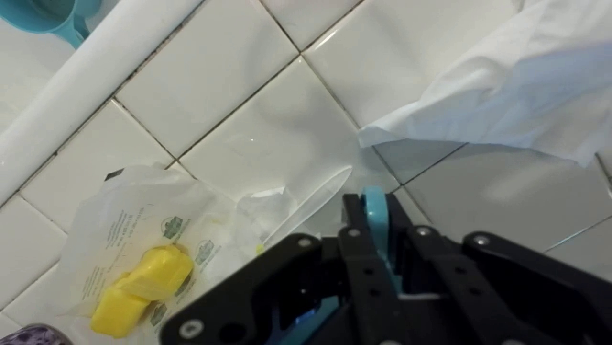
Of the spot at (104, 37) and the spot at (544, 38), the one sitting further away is the spot at (104, 37).
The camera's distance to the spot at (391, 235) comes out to 15 cm.
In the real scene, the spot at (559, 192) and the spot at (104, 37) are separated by 31 cm, point to point.
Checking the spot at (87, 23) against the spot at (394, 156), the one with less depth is the spot at (394, 156).
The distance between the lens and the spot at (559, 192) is 24 cm.
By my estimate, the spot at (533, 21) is 15 cm from the camera.
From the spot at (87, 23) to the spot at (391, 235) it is 39 cm.
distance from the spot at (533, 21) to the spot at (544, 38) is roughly 1 cm
